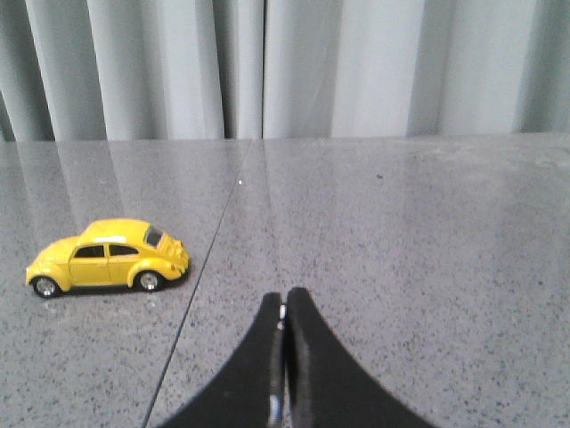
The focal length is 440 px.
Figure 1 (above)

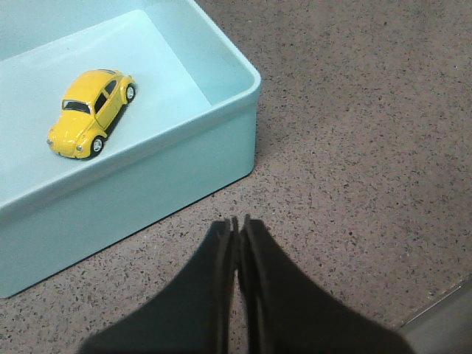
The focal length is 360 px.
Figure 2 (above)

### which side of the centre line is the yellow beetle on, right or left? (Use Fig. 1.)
Left

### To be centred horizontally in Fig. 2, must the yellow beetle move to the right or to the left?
Right

